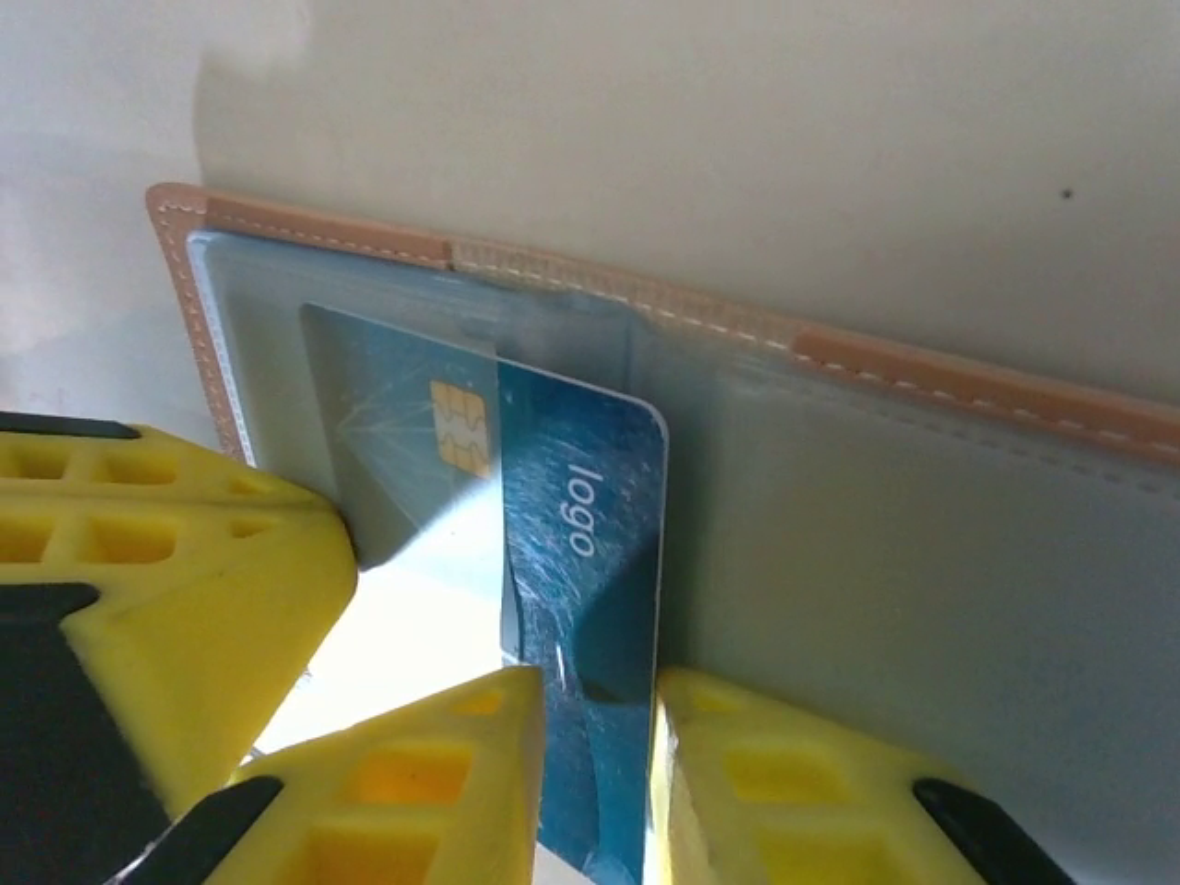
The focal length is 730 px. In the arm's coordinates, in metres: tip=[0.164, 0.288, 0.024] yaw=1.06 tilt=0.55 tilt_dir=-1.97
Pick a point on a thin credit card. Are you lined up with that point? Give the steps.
Thin credit card: pixel (436, 424)
Going straight down, the gripper lands at: (596, 701)
Error right in the image ≈ -0.024 m
Error up in the image ≈ 0.033 m
Image right, in the arm's axes = (cos(yaw), sin(yaw)) = (cos(1.06), sin(1.06)) = (0.489, 0.872)
Image up, in the arm's axes = (-sin(yaw), cos(yaw)) = (-0.872, 0.489)
Move = error right × image right + error up × image up = -0.024 × (0.489, 0.872) + 0.033 × (-0.872, 0.489) = (-0.041, -0.005) m
Target = tip + move = (0.164, 0.288) + (-0.041, -0.005) = (0.123, 0.283) m
Distance to move = √((-0.041)² + (-0.005)²) = 0.041 m
Lined up (within 0.02 m)? 0.041 ≥ 0.02, so no
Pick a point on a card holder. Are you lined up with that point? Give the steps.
Card holder: pixel (919, 544)
Going straight down, the gripper lands at: (596, 701)
Error right in the image ≈ 0.031 m
Error up in the image ≈ 0.032 m
Image right, in the arm's axes = (cos(yaw), sin(yaw)) = (cos(1.06), sin(1.06)) = (0.489, 0.872)
Image up, in the arm's axes = (-sin(yaw), cos(yaw)) = (-0.872, 0.489)
Move = error right × image right + error up × image up = 0.031 × (0.489, 0.872) + 0.032 × (-0.872, 0.489) = (-0.013, 0.043) m
Target = tip + move = (0.164, 0.288) + (-0.013, 0.043) = (0.151, 0.331) m
Distance to move = √((-0.013)² + 0.043²) = 0.045 m
Lined up (within 0.02 m)? 0.045 ≥ 0.02, so no
